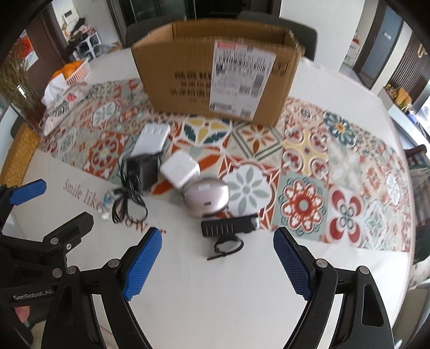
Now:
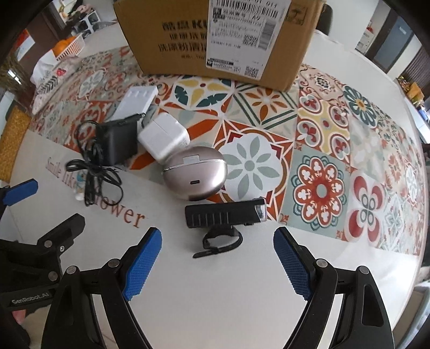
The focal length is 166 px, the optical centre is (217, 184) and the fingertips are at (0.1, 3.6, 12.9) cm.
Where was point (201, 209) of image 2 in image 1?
[213, 222]
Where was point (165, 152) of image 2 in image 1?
[183, 181]
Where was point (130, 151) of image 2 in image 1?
[152, 180]
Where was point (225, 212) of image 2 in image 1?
[230, 224]
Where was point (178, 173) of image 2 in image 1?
[195, 197]
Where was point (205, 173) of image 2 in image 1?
[215, 196]
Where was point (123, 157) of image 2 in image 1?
[148, 185]
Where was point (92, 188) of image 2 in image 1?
[120, 209]
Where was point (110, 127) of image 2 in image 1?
[140, 162]
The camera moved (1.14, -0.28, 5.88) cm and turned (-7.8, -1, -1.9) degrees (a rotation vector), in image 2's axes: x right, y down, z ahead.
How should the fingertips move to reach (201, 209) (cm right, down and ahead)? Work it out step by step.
In image 1: (213, 222)
Lens distortion: small
Without the rotation = (213, 222) rotated by (7.8, 1, 1.9) degrees = (215, 199)
Parallax in x = 215 - 201 = 14 px
Pixels from centre = 215 - 217 = -2 px
Depth = (focal length * move right - pixels from centre * move ahead) / parallax = (166 * 1.14 - (-2) * 5.88) / 14 = (189.24 - (-11.76)) / 14 = 201 / 14 = 14.4 cm
Right of the camera = (x - centre x) * depth / focal length = (201 - 217) * 14.4 / 166 = -1.4 cm
Down from the camera = (y - centre y) * depth / focal length = (209 - 184) * 14.4 / 166 = 2.2 cm
Offset = (right, down, depth) - fingertips = (-1.4, 2.2, 14.4) - (0.1, 3.6, 12.9) = (-1.5, -1.4, 1.5) cm
Between the fingers? no
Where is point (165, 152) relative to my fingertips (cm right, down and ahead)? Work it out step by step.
In image 1: (183, 181)
Lens distortion: too large to triangulate
Depth ≈ 15.8 cm
Right of the camera ≈ -5.2 cm
Down from the camera ≈ -3.3 cm
Offset = (right, down, depth) - fingertips = (-5.2, -3.3, 15.8) - (0.1, 3.6, 12.9) = (-5.3, -6.9, 2.9) cm
Between the fingers? no
